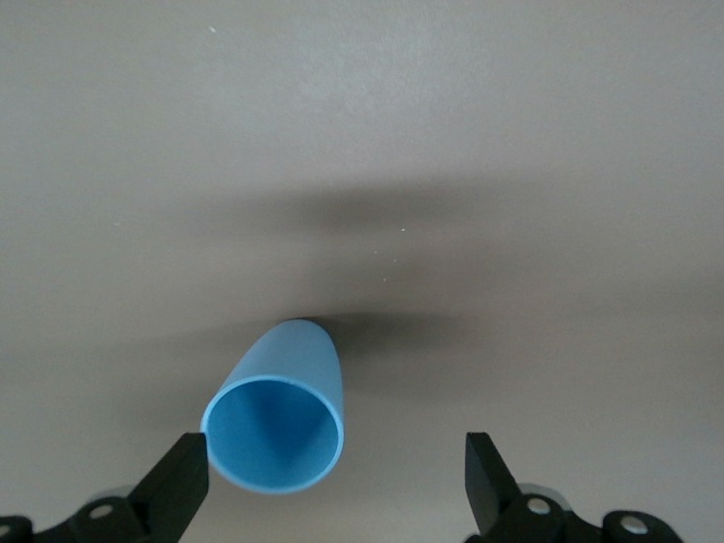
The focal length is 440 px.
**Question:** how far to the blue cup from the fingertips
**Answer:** Around 15.2 centimetres

